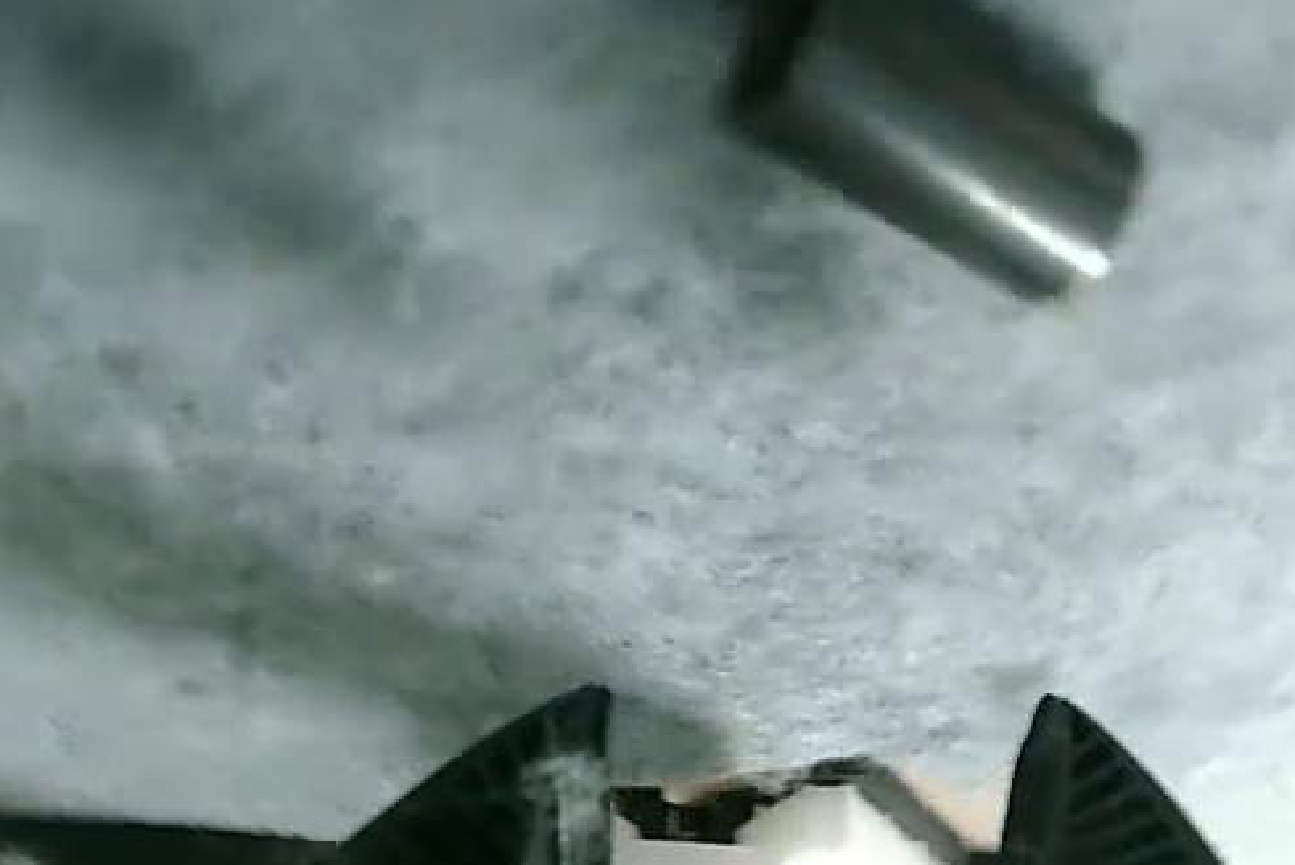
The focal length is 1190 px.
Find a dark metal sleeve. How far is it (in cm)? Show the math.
Position in the image: (934, 104)
Endpoints: (874, 216), (992, 9)
Apparent span = sqrt((992 - 874)^2 + (216 - 9)^2) = 238 px
Real span: about 2.1 cm
Depth = focal length * real span / apparent span = 1190 * 2.1 / 238 = 10.5 cm
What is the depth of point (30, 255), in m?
0.132
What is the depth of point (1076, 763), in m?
0.113
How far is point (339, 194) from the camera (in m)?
0.123
